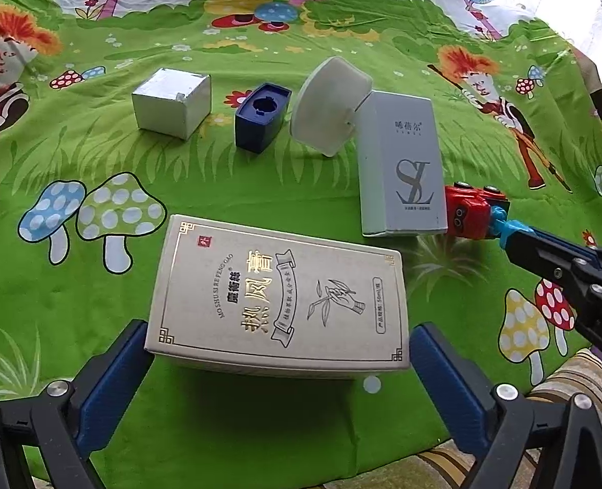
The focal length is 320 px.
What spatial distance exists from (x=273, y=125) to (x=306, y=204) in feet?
0.198

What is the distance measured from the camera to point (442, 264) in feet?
0.641

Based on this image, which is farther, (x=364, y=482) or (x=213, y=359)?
(x=364, y=482)

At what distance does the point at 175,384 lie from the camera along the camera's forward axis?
0.132 meters

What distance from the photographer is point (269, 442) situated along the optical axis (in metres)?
0.128

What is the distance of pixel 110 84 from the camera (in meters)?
0.225

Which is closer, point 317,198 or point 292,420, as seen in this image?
point 292,420

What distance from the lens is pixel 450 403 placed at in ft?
0.260

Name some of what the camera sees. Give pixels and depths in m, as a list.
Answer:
- navy holder (262, 121): 0.192 m
- silver cube box (173, 109): 0.182 m
- grey SL carton (404, 165): 0.164 m
- cartoon-print tablecloth (235, 196): 0.191 m
- white scoop (327, 109): 0.196 m
- cream ointment box (278, 294): 0.108 m

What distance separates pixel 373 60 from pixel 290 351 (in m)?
0.348

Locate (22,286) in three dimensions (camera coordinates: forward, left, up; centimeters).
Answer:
(12.6, 15.7, -2.6)

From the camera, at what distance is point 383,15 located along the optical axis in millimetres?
359

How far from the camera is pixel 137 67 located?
0.242 meters

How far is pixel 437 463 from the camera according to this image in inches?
4.75

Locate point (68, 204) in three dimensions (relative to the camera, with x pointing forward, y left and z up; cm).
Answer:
(15.9, 14.6, 2.4)

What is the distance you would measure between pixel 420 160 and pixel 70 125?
26.1 centimetres

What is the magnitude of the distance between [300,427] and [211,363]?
70mm

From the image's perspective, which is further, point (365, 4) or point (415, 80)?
point (365, 4)
